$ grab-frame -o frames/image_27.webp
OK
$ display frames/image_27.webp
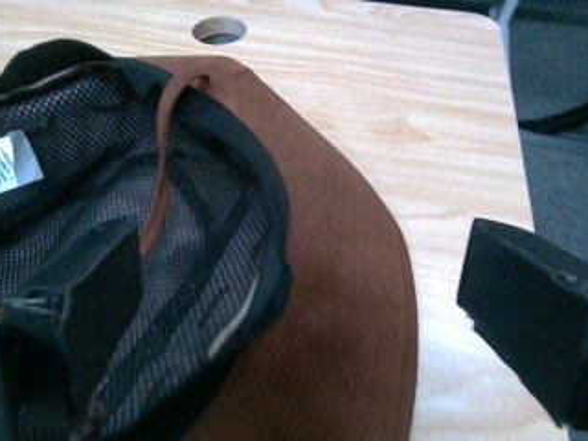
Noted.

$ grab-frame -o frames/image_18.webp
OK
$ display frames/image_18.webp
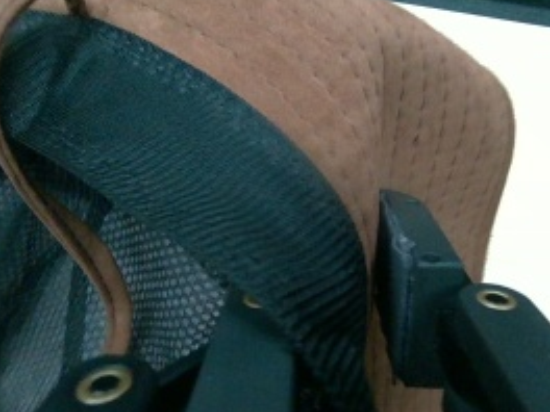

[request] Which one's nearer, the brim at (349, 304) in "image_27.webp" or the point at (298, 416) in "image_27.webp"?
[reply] That's the point at (298, 416) in "image_27.webp".
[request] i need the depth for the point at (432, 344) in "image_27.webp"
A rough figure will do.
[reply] Its depth is about 8 inches.
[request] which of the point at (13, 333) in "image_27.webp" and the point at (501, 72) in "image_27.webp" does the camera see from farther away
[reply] The point at (501, 72) in "image_27.webp", it's more distant.
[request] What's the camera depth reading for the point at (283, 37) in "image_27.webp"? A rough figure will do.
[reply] 14 inches, roughly.
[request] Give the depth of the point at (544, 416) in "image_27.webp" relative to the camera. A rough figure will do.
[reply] The depth is 7 inches.
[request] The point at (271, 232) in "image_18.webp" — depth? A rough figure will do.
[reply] It's about 3 inches away.
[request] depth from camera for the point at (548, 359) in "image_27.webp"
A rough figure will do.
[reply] 3 inches.
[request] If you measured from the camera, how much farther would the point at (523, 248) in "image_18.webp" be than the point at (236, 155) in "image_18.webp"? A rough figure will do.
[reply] Roughly 7 inches farther from the camera.
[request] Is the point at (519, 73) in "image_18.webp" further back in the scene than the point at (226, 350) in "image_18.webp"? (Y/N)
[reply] Y
